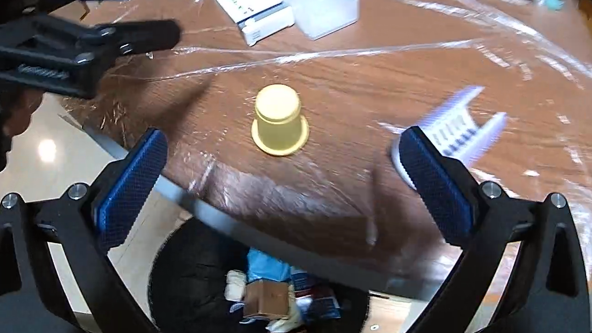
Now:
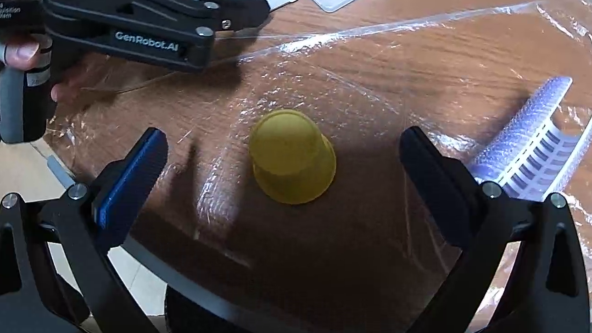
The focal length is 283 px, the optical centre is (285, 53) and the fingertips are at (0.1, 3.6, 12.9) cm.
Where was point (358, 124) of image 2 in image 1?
[325, 111]
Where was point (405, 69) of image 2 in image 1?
[361, 79]
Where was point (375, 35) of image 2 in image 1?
[343, 56]
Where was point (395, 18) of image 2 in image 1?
[359, 46]
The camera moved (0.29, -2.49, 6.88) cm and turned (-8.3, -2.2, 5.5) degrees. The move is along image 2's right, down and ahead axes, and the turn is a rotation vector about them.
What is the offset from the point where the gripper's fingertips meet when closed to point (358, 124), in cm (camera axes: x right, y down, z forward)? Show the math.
In image 1: (325, 111)
Lens distortion: small
Corrected for the turn = (325, 111) rotated by (8.3, 2.2, -5.5) degrees = (339, 65)
Parallax in y = 65 − 124 = -59 px
Pixels from centre = 65 − 53 = 12 px
Depth = (focal length × move down − pixels from centre × move ahead) / parallax = (283 × (-2.49) − 12 × 6.88) / (-59) = (-704.67 − 82.56) / (-59) = -787.23 / (-59) = 13.3 cm
Right of the camera ≈ 3.6 cm
Down from the camera ≈ 3.5 cm
Offset = (right, down, depth) − fingertips = (3.6, 3.5, 13.3) − (0.1, 3.6, 12.9) = (3.5, -0.1, 0.4) cm
Would the fingertips close on that exact spot? maybe
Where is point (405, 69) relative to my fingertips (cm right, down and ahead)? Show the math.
In image 1: (361, 79)
Lens distortion: small
Corrected for the turn = (361, 79) rotated by (8.3, 2.2, -5.5) degrees = (373, 30)
Parallax in y = 30 − 69 = -39 px
Pixels from centre = 30 − 53 = -23 px
Depth = (focal length × move down − pixels from centre × move ahead) / parallax = (283 × (-2.49) − (-23) × 6.88) / (-39) = (-704.67 − (-158.24)) / (-39) = -546.43 / (-39) = 14.0 cm
Right of the camera ≈ 6.3 cm
Down from the camera ≈ 0.8 cm
Offset = (right, down, depth) − fingertips = (6.3, 0.8, 14.0) − (0.1, 3.6, 12.9) = (6.2, -2.8, 1.1) cm
Would the fingertips close on that exact spot? no
